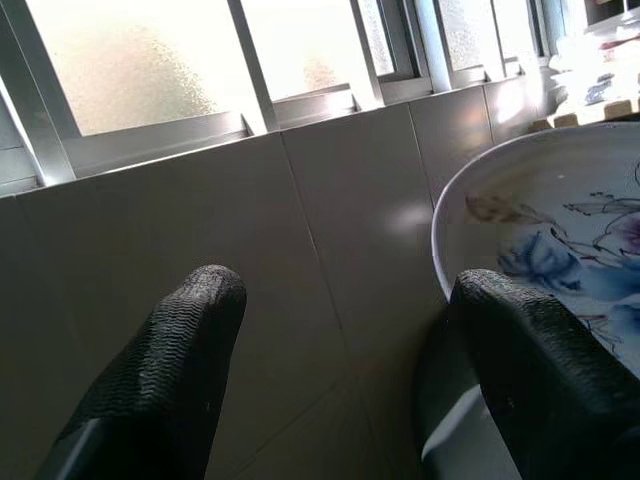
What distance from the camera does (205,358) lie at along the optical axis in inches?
2.86

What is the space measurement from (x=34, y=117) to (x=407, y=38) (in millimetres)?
581

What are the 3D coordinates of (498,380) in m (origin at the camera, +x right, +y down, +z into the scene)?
(0.034, 0.028, 0.080)

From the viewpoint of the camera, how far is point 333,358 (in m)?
0.392

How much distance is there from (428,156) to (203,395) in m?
0.489

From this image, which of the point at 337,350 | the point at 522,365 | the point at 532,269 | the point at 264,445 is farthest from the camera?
the point at 337,350

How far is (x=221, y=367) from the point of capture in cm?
8.4

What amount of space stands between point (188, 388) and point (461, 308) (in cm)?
6.4

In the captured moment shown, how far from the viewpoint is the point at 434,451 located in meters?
0.314

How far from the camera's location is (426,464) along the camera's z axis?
312 millimetres

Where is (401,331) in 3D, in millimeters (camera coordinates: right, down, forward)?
(87, 105, 462)

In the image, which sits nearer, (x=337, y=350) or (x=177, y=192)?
(x=177, y=192)

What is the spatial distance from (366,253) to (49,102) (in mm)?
304

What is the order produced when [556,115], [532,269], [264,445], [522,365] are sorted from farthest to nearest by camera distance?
1. [556,115]
2. [264,445]
3. [532,269]
4. [522,365]

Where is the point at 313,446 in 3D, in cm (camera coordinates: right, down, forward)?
(-1.1, 18.9, 37.0)

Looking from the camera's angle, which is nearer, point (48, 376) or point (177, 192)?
point (48, 376)

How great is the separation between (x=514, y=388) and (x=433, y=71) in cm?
69.9

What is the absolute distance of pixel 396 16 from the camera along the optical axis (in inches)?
26.53

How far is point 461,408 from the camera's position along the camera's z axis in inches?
13.33

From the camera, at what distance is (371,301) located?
1.413 feet

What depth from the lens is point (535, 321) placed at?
7.2cm

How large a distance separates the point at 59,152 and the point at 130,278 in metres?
0.118

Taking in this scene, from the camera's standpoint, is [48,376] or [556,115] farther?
[556,115]
